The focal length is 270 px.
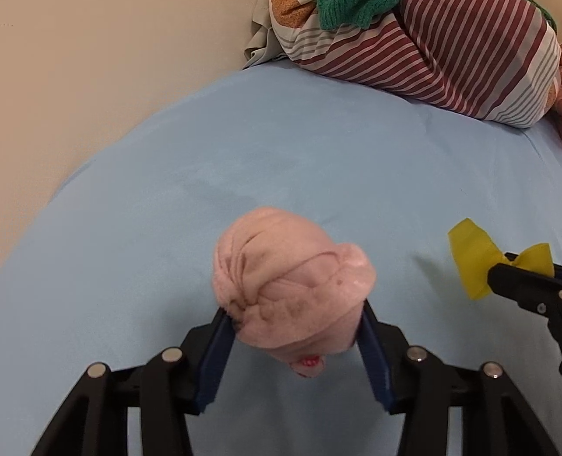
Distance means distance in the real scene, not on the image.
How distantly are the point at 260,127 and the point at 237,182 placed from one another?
3.64 inches

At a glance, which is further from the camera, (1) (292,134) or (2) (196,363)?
(1) (292,134)

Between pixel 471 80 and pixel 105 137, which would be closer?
pixel 471 80

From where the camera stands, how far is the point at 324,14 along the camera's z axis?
0.929ft

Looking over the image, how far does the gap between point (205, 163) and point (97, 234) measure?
0.412 feet

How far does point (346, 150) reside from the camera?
242mm

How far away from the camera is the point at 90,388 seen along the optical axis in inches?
2.14

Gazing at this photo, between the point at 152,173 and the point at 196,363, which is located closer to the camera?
the point at 196,363

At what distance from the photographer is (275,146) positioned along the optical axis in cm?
25.5

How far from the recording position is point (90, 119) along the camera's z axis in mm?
283

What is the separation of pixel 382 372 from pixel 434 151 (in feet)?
0.805

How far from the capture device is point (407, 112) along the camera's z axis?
29.2 centimetres

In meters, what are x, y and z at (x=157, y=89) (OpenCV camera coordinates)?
(-0.197, -0.218, 0.351)

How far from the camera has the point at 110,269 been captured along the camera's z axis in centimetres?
18.2

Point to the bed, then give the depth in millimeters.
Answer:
(337,162), 231 millimeters

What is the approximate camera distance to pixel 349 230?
0.183m

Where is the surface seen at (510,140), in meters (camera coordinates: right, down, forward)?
(0.316, -0.127, 0.257)

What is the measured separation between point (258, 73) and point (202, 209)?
0.326 metres

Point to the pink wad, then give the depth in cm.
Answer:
[291,285], 9.4 cm
